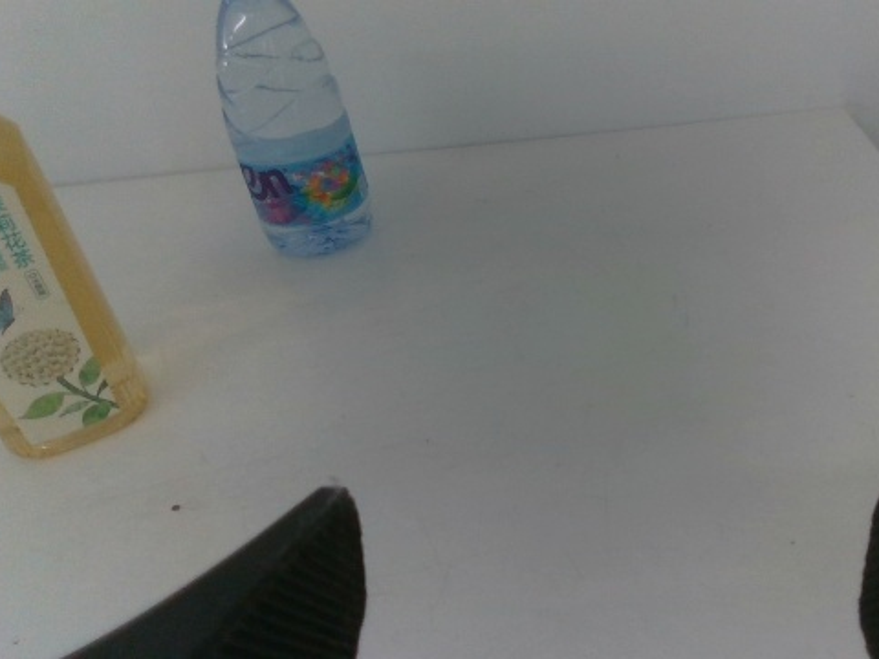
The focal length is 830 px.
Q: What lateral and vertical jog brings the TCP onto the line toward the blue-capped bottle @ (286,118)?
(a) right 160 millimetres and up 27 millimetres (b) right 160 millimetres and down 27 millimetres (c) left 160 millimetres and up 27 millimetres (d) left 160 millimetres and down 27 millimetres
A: c
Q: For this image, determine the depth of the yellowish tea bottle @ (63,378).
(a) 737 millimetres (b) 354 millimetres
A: b
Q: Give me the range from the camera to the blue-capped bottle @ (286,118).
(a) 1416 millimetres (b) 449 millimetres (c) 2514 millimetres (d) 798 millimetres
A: b
